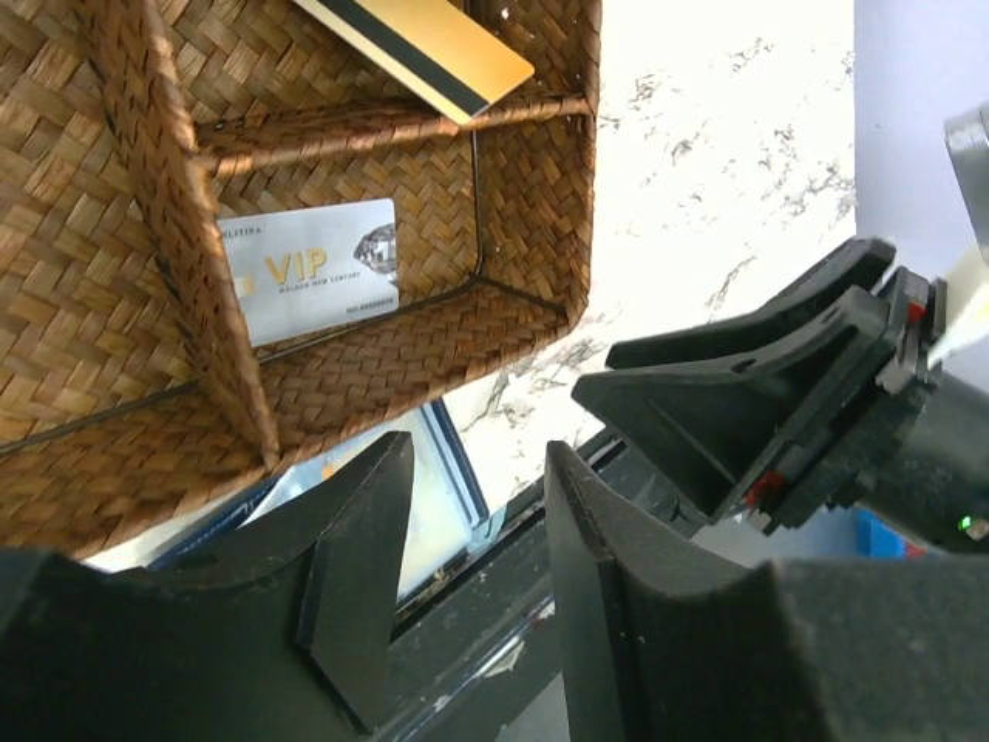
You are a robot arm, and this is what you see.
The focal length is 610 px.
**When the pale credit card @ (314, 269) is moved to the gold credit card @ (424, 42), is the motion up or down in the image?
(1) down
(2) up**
(2) up

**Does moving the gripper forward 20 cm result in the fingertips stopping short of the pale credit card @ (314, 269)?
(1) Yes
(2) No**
(2) No

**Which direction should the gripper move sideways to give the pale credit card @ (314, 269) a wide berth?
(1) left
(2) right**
(2) right

